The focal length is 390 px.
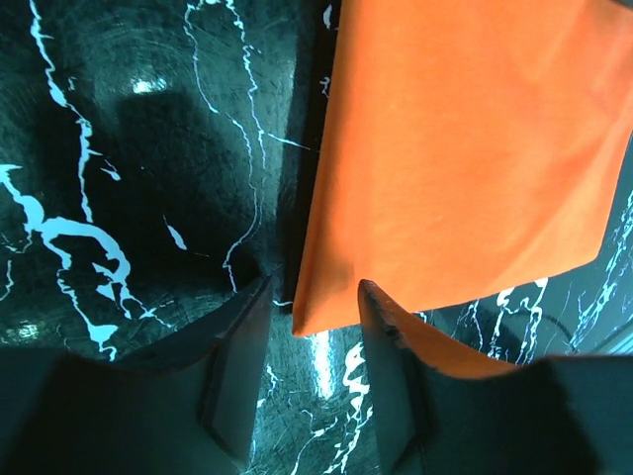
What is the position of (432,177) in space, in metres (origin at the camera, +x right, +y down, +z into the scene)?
(0.047, -0.026, 0.158)

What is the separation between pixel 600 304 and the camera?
0.40 meters

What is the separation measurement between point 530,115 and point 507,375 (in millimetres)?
165

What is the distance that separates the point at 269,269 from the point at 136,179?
0.194ft

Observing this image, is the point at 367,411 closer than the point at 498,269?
No

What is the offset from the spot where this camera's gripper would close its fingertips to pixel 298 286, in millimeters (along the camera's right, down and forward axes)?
(-6, -1, 4)

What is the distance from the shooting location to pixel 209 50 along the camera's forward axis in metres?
0.11

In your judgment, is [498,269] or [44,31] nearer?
[44,31]

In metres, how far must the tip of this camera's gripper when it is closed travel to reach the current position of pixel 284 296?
0.02

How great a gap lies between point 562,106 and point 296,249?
0.14 meters

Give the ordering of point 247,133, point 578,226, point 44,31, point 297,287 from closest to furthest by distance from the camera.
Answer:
point 44,31 → point 247,133 → point 297,287 → point 578,226

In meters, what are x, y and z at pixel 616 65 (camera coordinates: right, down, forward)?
(0.145, -0.085, 0.185)

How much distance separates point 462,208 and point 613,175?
0.12 m

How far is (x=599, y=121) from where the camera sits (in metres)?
0.19

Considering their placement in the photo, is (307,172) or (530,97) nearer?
(307,172)

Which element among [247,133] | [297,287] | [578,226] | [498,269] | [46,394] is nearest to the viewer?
[46,394]

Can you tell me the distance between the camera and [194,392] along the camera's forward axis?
68mm

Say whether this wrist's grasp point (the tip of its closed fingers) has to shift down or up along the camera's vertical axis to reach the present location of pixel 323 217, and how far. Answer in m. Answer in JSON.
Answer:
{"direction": "up", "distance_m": 0.028}

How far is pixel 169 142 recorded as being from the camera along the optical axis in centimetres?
11.3

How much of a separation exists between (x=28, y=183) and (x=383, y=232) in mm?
116

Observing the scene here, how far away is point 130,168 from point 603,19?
0.675 feet

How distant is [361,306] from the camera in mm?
150

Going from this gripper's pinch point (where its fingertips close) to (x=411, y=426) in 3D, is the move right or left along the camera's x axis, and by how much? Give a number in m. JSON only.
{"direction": "right", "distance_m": 0.020}

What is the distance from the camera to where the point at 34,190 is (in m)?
0.10

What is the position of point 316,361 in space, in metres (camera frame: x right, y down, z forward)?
(-0.001, 0.059, 0.190)

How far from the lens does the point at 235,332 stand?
0.10 meters

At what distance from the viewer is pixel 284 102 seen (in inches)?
4.98
